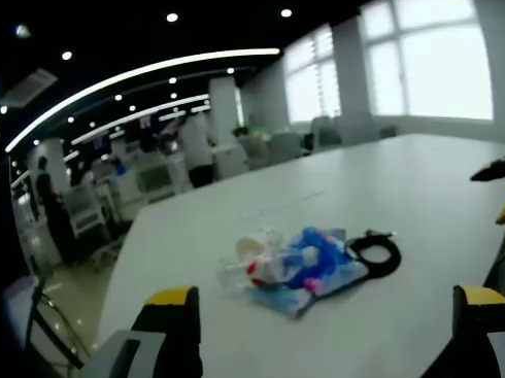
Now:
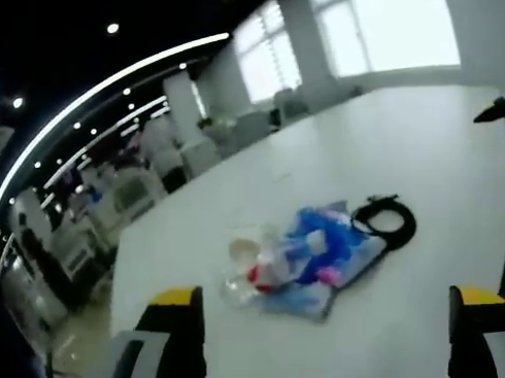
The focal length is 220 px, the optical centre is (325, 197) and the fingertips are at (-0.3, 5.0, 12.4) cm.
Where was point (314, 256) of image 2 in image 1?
[306, 267]
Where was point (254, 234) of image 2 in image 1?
[260, 237]
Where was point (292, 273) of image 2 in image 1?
[284, 276]
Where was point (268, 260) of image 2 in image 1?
[267, 259]
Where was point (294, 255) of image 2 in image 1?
[289, 261]
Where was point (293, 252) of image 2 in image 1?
[288, 259]
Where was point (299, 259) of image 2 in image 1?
[292, 265]
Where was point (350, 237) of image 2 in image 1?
[340, 259]
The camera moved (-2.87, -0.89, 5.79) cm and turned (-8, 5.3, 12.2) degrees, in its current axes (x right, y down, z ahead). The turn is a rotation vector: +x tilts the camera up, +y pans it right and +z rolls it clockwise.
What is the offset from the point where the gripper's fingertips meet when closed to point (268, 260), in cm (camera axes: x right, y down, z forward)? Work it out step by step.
Same point in image 1: (267, 259)
Lens distortion: too large to triangulate
Depth ≈ 26.7 cm
Right of the camera ≈ -7.3 cm
Down from the camera ≈ 8.0 cm
Offset = (right, down, depth) - fingertips = (-7.3, 8.0, 26.7) - (-0.3, 5.0, 12.4) = (-7.0, 3.0, 14.3) cm
Would closing now pinch that exact spot? no
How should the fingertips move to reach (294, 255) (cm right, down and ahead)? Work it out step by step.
Same point in image 1: (289, 261)
Lens distortion: too large to triangulate
Depth ≈ 28.5 cm
Right of the camera ≈ -4.1 cm
Down from the camera ≈ 7.8 cm
Offset = (right, down, depth) - fingertips = (-4.1, 7.8, 28.5) - (-0.3, 5.0, 12.4) = (-3.8, 2.8, 16.1) cm
Would closing now pinch that exact spot? no
